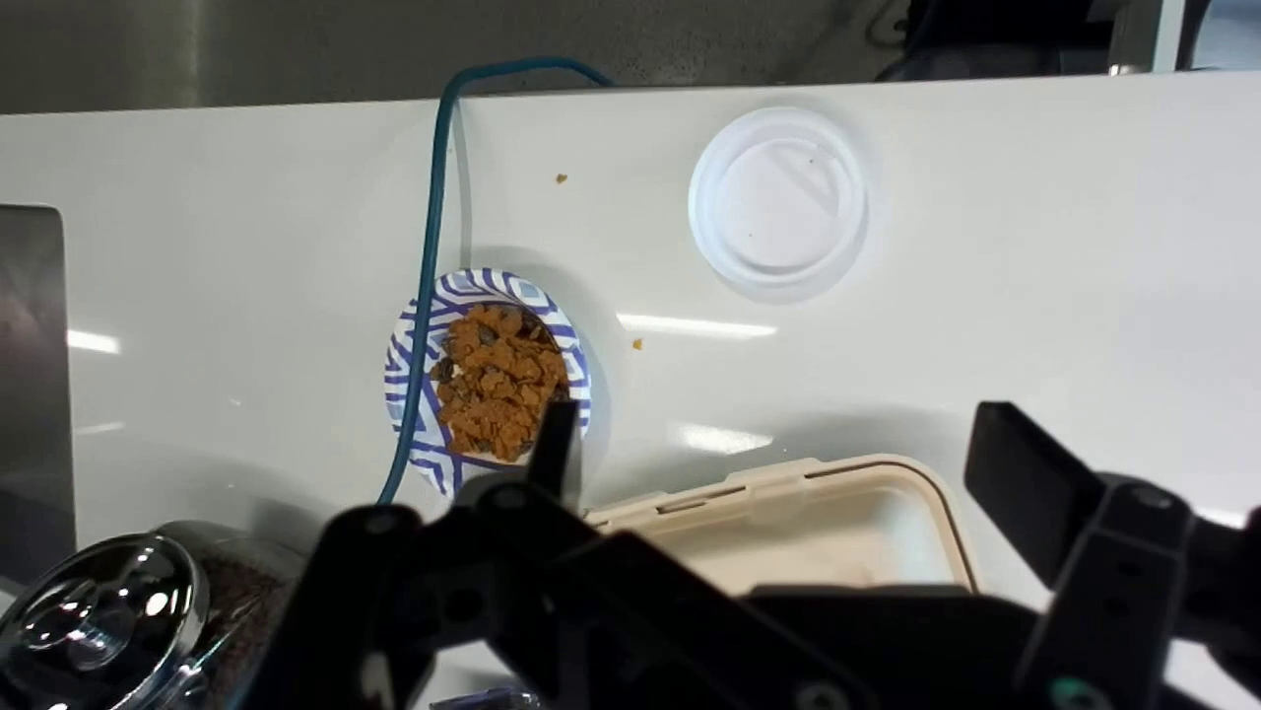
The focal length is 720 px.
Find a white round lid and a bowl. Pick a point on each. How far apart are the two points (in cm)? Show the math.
White round lid: at (776, 195), depth ≈ 38.7 cm
Bowl: at (470, 287), depth ≈ 43.8 cm
Gap across the image ≈ 18.1 cm
Depth gap = 43.8 - 38.7 = 5.1 cm
Distance = √(gap across the image² + depth gap²) = √(18.1² + 5.1²) = 18.8 cm
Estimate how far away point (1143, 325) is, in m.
0.326
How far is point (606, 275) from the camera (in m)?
0.436
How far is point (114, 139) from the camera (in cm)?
62.0
